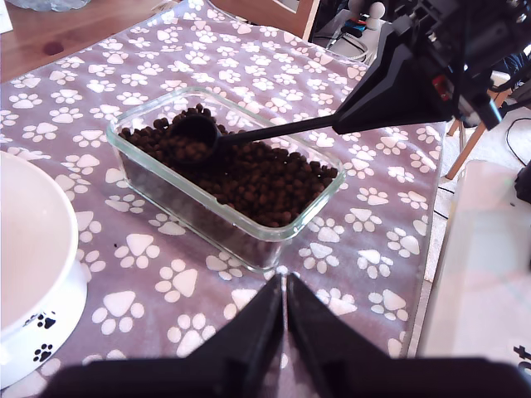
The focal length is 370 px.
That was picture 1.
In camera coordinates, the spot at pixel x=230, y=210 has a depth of 0.262 metres.
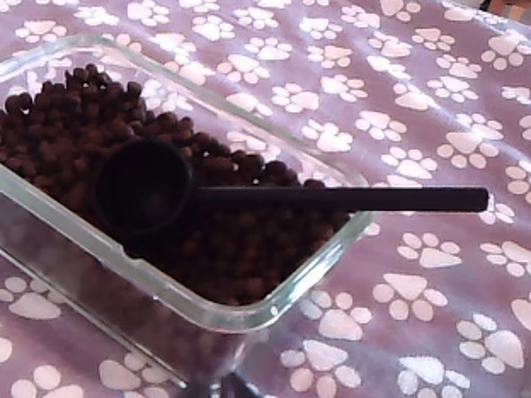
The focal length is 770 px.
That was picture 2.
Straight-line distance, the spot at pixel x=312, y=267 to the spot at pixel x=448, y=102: 0.279 metres.
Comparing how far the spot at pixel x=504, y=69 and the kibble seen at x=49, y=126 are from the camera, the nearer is the kibble seen at x=49, y=126.
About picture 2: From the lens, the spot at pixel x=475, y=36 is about 0.627 metres away.
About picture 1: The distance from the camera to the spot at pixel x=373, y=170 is 0.427 metres.
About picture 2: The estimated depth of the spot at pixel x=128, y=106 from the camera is 0.389 metres.
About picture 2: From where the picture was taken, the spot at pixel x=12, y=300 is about 0.329 metres away.
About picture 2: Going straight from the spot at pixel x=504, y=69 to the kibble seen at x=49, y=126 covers 0.362 metres.
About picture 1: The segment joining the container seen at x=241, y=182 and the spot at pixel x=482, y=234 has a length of 0.247 metres.
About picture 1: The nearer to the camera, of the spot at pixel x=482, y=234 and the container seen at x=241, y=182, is the container seen at x=241, y=182.
